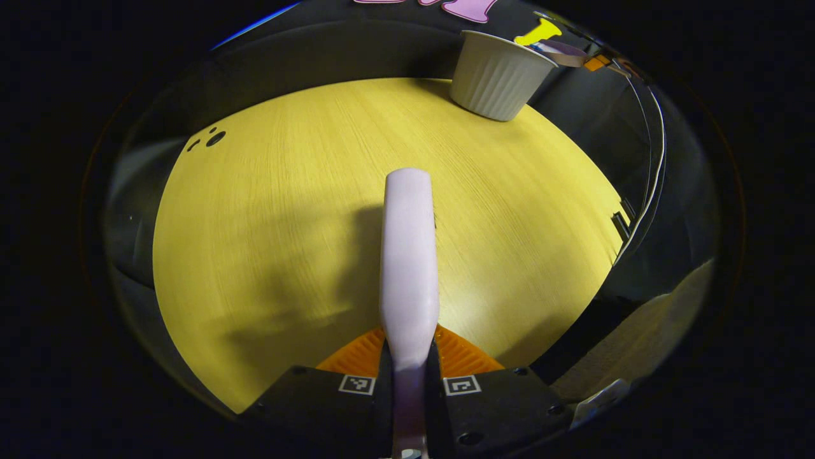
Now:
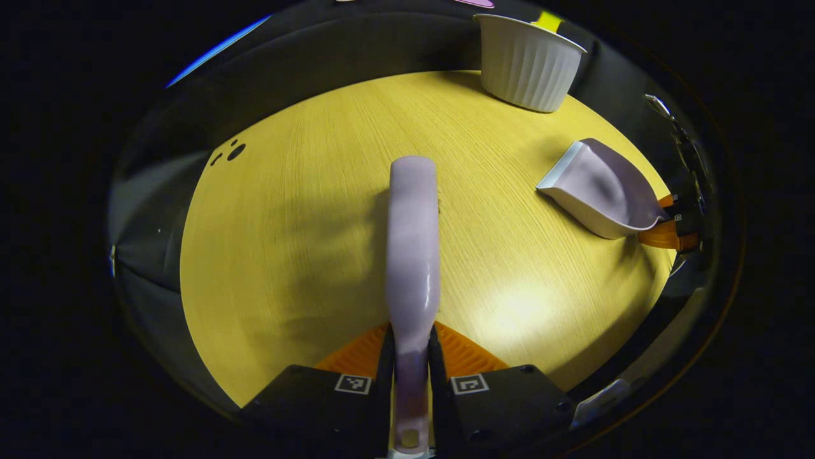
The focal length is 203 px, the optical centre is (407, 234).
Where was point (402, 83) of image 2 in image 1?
[378, 87]
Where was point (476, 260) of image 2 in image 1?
[446, 240]
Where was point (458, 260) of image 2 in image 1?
hidden
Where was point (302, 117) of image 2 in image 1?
[283, 112]
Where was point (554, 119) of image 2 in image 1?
[509, 128]
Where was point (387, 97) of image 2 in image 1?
[365, 101]
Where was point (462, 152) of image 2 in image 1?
[431, 154]
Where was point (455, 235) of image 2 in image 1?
hidden
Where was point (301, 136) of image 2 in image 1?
[284, 130]
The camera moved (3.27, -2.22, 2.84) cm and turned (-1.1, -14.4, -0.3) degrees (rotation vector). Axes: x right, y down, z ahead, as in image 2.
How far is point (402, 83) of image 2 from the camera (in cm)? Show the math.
In image 1: (378, 87)
Lens distortion: too large to triangulate
Estimated depth ~ 29.1 cm
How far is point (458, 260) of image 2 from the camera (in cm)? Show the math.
In image 1: hidden, so can't triangulate
Estimated depth ~ 16.9 cm
